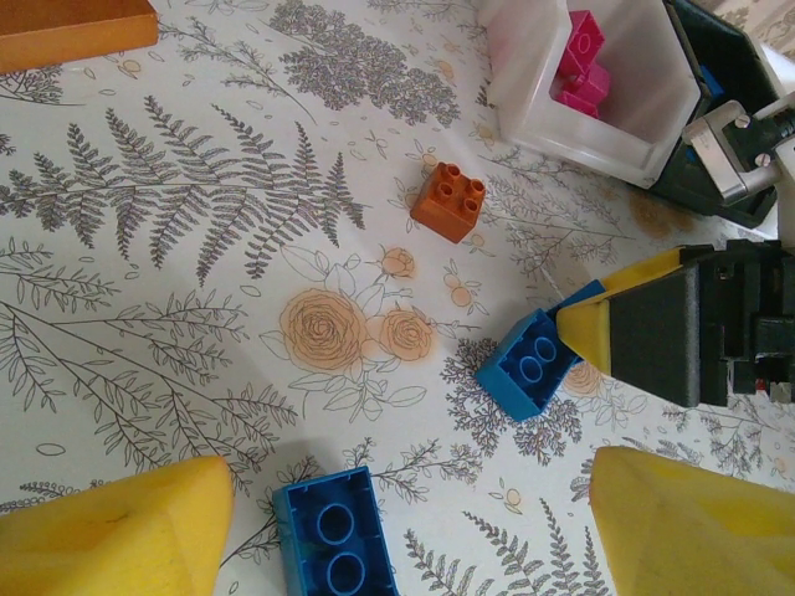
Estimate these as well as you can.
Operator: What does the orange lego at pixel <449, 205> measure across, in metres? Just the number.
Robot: 0.034
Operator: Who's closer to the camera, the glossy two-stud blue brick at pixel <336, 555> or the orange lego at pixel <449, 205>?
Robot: glossy two-stud blue brick
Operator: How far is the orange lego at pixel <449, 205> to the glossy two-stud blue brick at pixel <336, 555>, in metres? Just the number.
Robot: 0.174
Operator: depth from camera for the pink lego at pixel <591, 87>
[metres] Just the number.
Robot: 0.360
